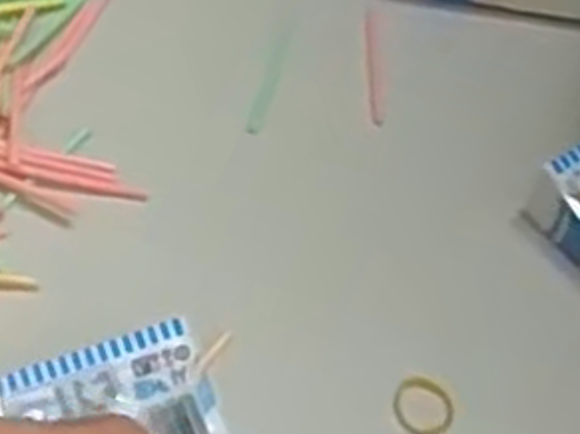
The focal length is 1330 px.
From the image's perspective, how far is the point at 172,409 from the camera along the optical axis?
43.6 cm

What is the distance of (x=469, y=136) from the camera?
0.523 metres

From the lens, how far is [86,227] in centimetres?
48.8

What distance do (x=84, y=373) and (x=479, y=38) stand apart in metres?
0.233

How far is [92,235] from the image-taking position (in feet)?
1.598

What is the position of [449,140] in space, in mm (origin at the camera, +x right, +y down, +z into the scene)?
(62, -30, 522)

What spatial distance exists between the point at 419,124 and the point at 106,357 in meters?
0.164

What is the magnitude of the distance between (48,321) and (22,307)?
0.010 meters

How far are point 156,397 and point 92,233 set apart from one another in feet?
0.259

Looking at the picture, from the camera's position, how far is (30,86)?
0.520 metres

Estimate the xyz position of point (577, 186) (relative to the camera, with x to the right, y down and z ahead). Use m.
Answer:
(0.102, -0.011, 0.482)

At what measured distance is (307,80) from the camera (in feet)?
1.749

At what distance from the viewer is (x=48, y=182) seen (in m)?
0.495

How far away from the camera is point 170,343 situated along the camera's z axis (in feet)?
1.451

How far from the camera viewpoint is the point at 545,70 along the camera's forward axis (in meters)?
0.551

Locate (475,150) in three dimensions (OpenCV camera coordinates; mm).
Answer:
(72, -26, 519)
